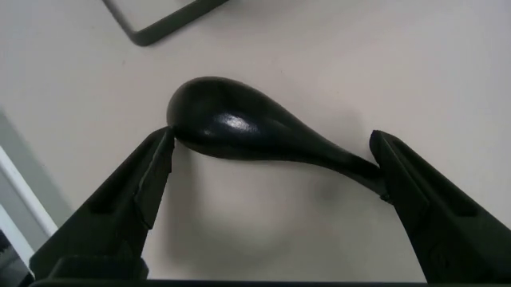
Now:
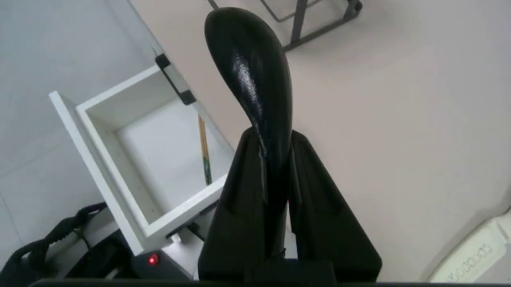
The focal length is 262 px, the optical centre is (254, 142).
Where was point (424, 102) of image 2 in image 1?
[460, 93]
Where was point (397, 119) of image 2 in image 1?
[414, 129]
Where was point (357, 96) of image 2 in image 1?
[343, 92]
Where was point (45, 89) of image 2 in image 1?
out of view
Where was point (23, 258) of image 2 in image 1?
out of view
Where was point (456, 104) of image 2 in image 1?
out of view
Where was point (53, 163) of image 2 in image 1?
out of view
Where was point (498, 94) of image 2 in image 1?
out of view
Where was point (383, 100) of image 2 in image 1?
[390, 96]
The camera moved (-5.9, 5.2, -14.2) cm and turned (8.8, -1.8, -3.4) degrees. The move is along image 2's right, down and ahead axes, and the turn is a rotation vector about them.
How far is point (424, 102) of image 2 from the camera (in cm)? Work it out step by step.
Match in image 1: (460, 93)
Lens distortion: small
Corrected for the turn = (460, 93) rotated by (-8.8, 1.8, 3.4) degrees = (472, 146)
Parallax in x = 472 - 424 = 48 px
Pixels from centre = 472 - 254 = 218 px
Depth = (focal length * move right - pixels from centre * move ahead) / parallax = (262 * (-5.9) - 218 * (-14.2)) / 48 = (-1545.8 - (-3095.6)) / 48 = 1549.8 / 48 = 32.3 cm
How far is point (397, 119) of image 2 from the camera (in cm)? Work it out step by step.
Match in image 1: (414, 129)
Lens distortion: small
Corrected for the turn = (414, 129) rotated by (-8.8, 1.8, 3.4) degrees = (426, 180)
Parallax in y = 180 - 119 = 61 px
Pixels from centre = 180 - 142 = 38 px
Depth = (focal length * move down - pixels from centre * move ahead) / parallax = (262 * 5.2 - 38 * (-14.2)) / 61 = (1362.4 - (-539.6)) / 61 = 1902 / 61 = 31.2 cm
